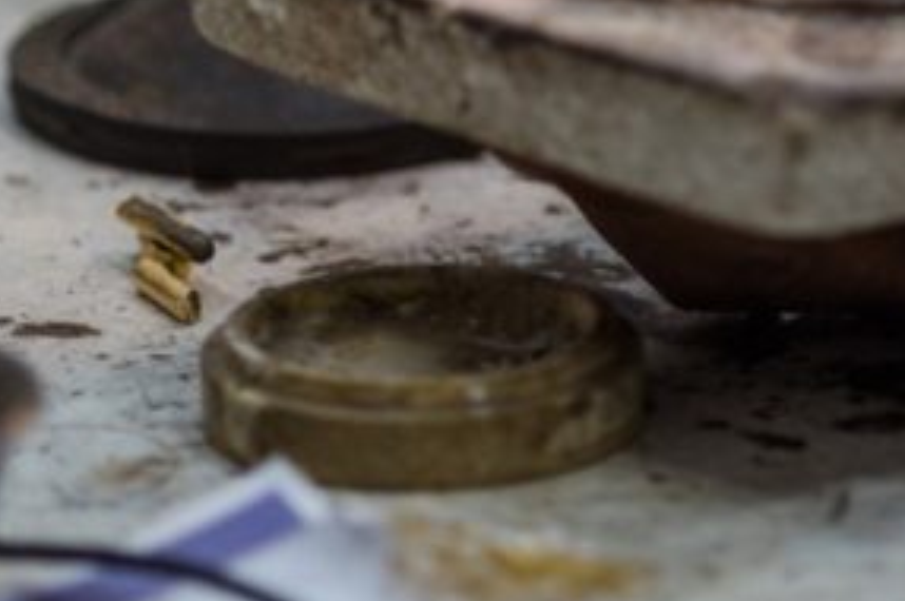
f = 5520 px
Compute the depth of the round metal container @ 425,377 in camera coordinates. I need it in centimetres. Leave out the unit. 95.1
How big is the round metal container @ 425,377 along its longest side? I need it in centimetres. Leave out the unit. 7.6
